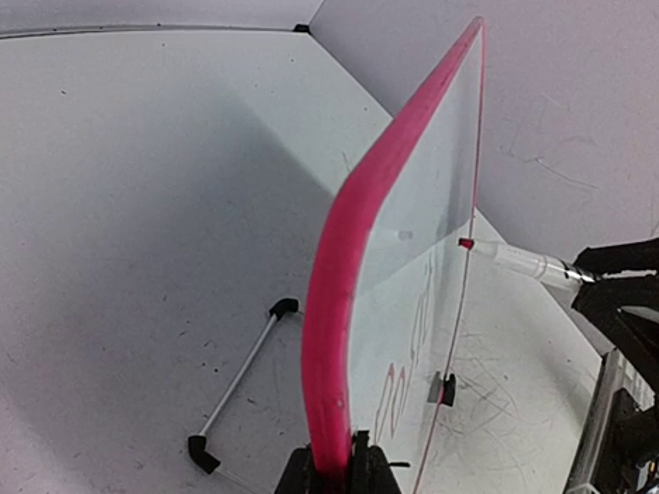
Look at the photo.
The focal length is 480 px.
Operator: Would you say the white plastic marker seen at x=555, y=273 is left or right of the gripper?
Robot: right
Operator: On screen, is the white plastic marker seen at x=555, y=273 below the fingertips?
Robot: no
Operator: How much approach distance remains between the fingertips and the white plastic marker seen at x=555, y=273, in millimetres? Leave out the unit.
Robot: 75
